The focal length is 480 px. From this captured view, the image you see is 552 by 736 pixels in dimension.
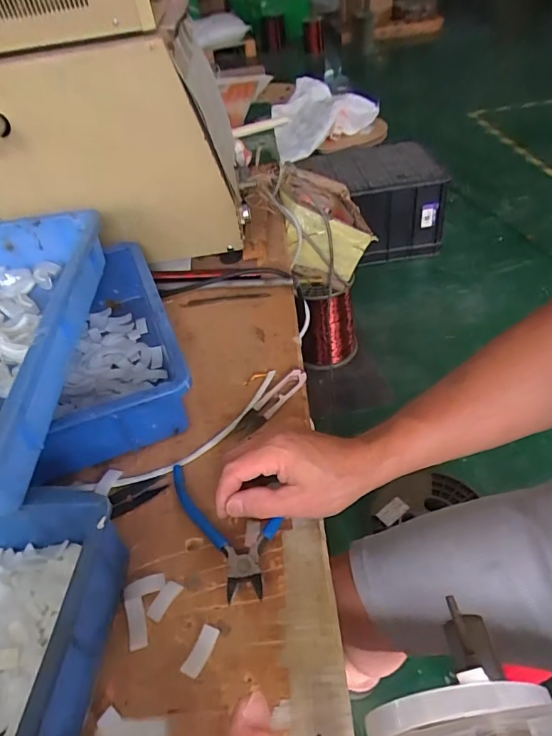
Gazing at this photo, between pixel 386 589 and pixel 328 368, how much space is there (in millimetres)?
1078

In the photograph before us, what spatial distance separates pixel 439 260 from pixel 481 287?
221 millimetres

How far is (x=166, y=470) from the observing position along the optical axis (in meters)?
0.452

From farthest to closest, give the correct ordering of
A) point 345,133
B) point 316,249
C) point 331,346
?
point 345,133 > point 331,346 > point 316,249

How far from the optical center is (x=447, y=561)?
0.468 meters

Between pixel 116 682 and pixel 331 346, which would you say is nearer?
pixel 116 682

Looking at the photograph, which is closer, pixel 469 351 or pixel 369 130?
pixel 469 351

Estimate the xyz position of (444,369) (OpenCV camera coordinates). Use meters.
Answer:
(0.546, 0.006, 1.542)

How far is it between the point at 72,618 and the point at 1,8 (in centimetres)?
61.5

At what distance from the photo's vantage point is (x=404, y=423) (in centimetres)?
39.4

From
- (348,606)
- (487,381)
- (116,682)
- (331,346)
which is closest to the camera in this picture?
(116,682)

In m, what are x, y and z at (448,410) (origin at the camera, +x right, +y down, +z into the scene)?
(0.141, 0.035, 0.389)

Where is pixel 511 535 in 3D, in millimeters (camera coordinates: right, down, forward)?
(220, 156, 443)

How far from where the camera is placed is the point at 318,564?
375 millimetres

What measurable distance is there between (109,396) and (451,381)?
1.155 ft

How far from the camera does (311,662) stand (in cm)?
32.6

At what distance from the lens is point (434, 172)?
177.9 centimetres

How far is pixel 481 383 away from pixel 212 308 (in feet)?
1.196

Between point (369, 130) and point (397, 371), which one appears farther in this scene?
point (369, 130)

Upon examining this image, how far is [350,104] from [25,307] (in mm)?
1971

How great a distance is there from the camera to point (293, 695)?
1.024 ft

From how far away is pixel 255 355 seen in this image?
56.0 cm

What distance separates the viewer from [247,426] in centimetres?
47.7
